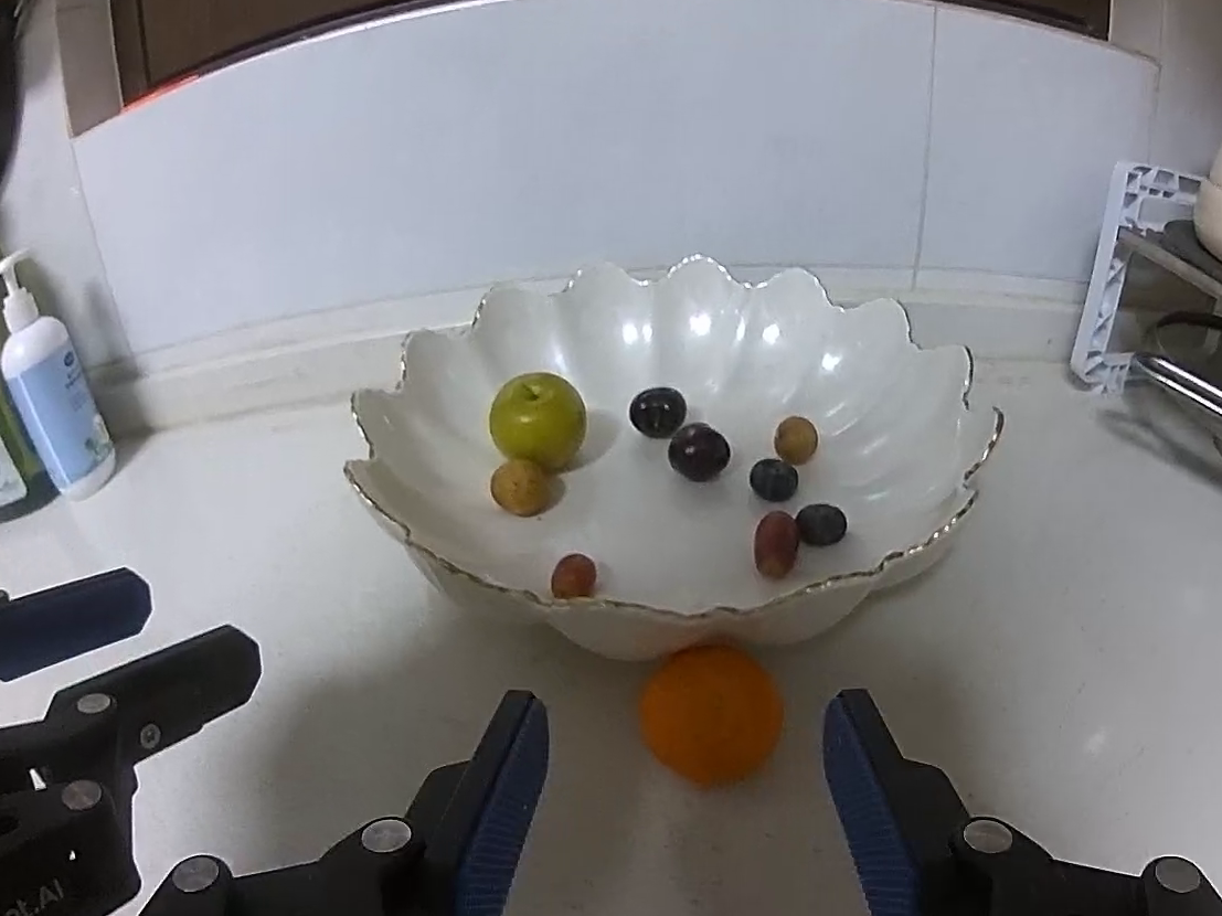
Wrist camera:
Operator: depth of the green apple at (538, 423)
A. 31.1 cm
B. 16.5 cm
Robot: A.
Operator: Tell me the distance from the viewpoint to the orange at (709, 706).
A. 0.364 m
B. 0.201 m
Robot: B.
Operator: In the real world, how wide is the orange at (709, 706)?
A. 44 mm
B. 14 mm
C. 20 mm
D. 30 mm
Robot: A.
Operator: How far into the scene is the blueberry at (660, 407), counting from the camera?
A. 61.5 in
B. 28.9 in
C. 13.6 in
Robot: C.
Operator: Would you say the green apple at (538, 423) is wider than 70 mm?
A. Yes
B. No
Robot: B.
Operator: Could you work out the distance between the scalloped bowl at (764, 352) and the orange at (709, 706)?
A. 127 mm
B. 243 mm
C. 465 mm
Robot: B.
